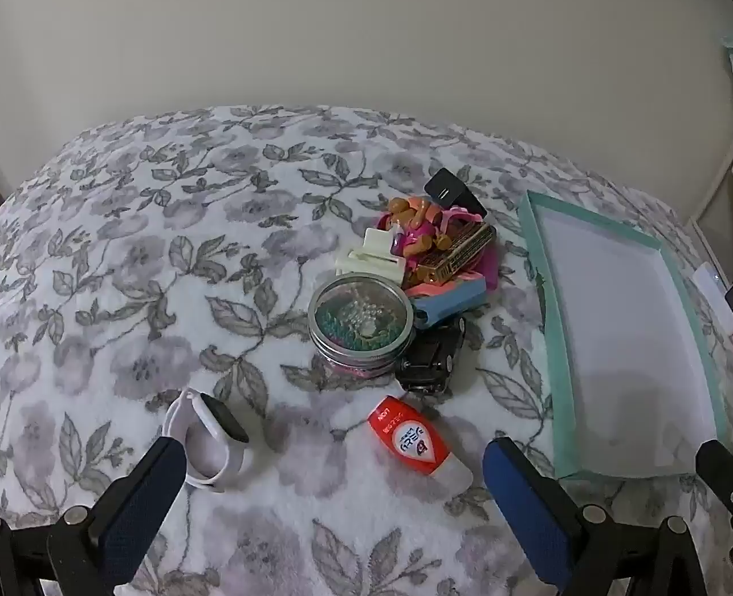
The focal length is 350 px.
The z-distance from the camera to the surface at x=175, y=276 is 277 mm.
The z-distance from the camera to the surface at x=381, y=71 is 482 mm.
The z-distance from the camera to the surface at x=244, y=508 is 172 mm.
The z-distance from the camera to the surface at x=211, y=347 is 238 mm.
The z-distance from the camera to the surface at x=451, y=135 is 480 mm.
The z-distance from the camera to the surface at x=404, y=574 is 156 mm.
